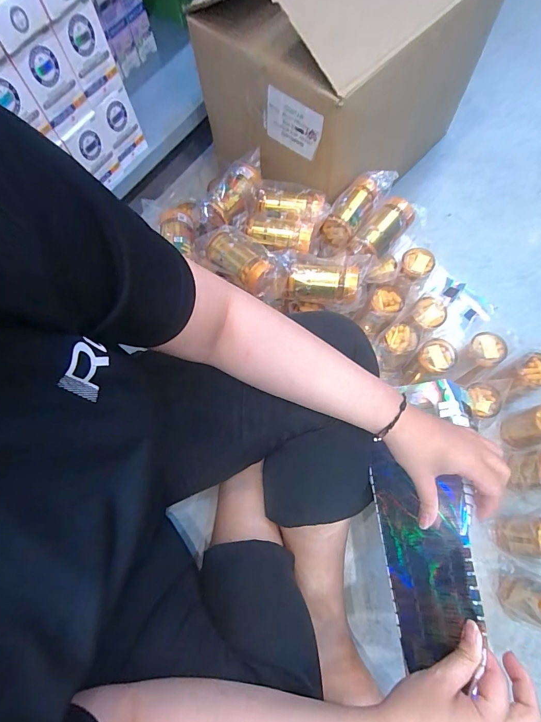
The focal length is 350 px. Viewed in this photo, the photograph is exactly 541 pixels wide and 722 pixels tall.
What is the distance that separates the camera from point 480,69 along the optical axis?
967 mm

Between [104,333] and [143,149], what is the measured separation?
58.6cm

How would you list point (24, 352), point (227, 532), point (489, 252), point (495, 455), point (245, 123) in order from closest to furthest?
point (24, 352), point (495, 455), point (227, 532), point (245, 123), point (489, 252)

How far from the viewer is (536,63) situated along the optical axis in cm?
96.2

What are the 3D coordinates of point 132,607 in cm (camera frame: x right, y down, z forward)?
(-14.6, 26.4, 35.4)

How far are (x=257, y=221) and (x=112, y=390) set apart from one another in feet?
1.35

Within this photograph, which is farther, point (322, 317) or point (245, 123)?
point (245, 123)

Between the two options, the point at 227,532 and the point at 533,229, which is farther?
the point at 533,229

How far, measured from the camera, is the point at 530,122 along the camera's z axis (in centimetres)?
88.0

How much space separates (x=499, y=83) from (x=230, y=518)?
117.8cm

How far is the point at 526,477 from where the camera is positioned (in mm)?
483

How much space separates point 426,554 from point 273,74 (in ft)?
2.08

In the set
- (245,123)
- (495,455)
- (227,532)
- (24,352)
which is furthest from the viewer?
(245,123)

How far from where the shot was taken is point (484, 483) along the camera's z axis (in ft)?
1.08

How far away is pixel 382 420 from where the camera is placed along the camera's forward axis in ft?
1.16

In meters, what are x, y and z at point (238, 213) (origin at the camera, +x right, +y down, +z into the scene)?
(-0.050, -0.228, 0.593)

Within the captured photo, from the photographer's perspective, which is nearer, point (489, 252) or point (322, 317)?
point (322, 317)

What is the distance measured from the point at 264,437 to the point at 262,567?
15.9 cm

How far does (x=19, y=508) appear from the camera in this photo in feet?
0.67

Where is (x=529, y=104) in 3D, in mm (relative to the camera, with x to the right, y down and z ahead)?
(620, -602, 900)

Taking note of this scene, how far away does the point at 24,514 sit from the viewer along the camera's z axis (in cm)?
20.6

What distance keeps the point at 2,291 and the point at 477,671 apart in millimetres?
434

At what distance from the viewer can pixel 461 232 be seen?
2.445 ft
